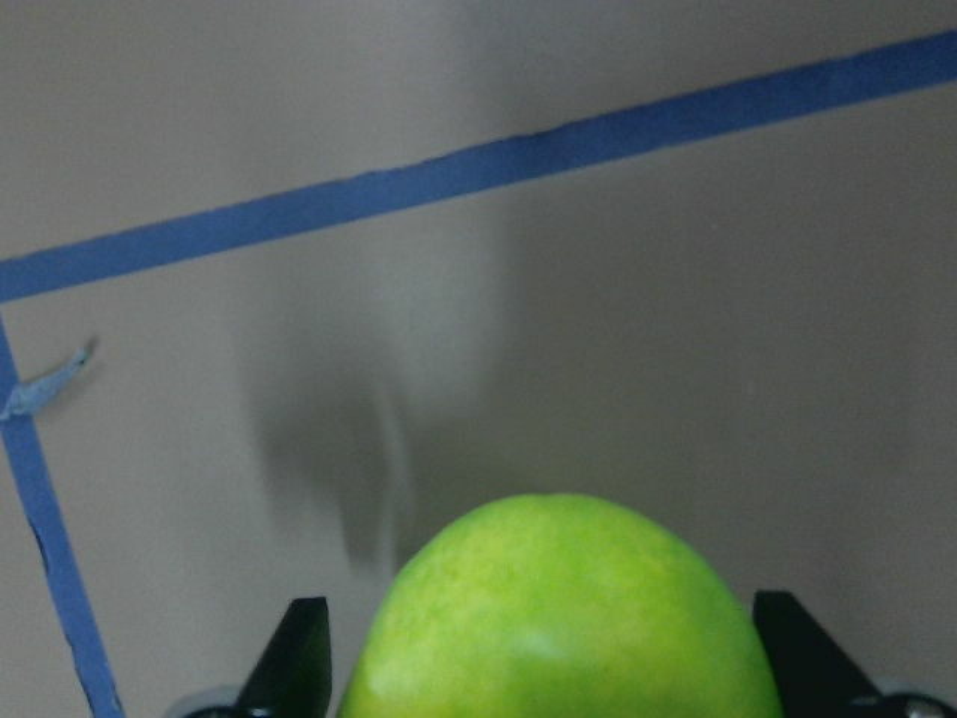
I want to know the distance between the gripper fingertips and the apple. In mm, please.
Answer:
36 mm.
